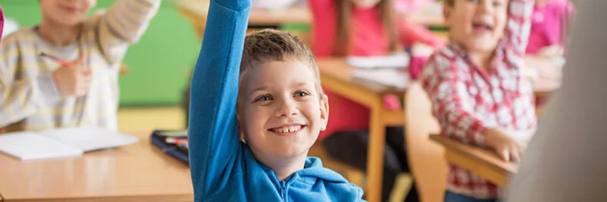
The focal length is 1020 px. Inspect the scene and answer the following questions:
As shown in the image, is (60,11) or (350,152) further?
(350,152)

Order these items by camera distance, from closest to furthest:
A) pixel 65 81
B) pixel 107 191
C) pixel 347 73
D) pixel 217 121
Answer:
pixel 217 121
pixel 107 191
pixel 65 81
pixel 347 73

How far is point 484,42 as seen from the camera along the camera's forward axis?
2872mm

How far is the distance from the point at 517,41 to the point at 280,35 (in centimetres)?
140

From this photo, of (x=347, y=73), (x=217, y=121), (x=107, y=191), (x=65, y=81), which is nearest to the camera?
(x=217, y=121)

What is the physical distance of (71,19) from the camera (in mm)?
2659

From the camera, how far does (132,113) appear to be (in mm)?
6111

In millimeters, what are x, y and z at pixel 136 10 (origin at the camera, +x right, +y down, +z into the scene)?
(-443, -240, 2679)

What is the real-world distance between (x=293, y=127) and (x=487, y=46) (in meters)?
1.42

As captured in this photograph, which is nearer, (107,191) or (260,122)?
(260,122)

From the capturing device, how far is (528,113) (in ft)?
9.60

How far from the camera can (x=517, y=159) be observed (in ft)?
8.16

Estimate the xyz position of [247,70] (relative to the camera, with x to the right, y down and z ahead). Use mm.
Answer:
(-89, -49, 1629)

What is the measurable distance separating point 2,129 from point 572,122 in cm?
199

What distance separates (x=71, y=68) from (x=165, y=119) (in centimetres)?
343

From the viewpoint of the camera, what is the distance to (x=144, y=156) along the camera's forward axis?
7.63 ft

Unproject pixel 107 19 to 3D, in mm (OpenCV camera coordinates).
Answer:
(-529, -219, 2716)

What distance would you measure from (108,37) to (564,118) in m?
2.02

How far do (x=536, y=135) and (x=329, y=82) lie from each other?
9.18ft

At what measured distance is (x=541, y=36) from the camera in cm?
446

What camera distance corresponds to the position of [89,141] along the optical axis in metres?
2.40

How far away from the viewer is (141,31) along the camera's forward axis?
2.77 metres

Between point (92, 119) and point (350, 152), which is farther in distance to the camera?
point (350, 152)
